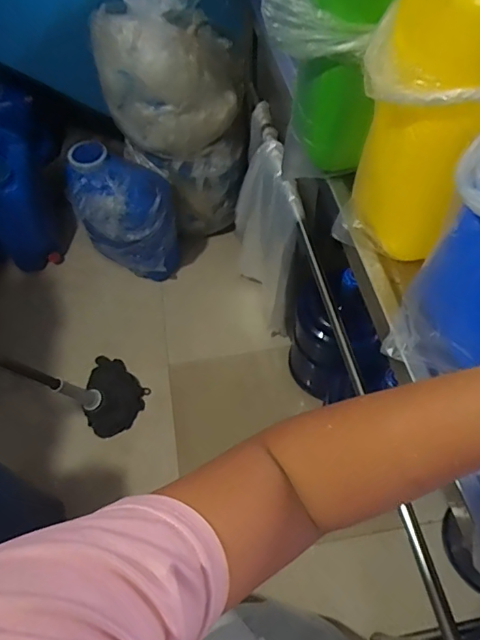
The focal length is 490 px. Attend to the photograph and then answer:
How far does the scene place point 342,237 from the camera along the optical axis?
2.433ft

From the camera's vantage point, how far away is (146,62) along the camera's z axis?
3.996 feet

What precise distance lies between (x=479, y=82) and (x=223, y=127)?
3.388 feet

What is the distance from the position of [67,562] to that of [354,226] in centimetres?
60.4

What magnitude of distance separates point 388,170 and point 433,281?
0.510ft

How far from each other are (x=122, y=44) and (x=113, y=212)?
0.41m

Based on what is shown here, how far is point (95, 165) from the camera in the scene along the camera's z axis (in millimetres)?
1393

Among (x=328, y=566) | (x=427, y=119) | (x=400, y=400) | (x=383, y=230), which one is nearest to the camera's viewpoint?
(x=400, y=400)

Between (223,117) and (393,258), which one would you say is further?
(223,117)

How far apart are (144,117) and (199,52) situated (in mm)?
211

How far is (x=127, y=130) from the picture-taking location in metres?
1.37

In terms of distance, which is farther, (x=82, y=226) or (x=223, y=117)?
(x=82, y=226)

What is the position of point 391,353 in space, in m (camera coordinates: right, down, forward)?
(0.194, 0.042, 0.628)

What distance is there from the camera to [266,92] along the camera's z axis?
131.8 cm

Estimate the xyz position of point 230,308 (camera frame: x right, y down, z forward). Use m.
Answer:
(-0.030, -0.036, 1.585)

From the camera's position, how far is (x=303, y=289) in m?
1.25

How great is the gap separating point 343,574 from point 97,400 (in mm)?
815

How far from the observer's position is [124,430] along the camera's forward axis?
1436 millimetres

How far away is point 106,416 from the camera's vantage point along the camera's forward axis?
140.4 cm

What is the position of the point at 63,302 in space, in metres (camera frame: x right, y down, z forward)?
(-0.558, -0.055, 1.552)

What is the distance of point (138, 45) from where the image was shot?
3.907 ft

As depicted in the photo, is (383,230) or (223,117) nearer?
(383,230)

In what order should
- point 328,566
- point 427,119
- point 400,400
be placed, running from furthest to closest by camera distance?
point 328,566, point 427,119, point 400,400
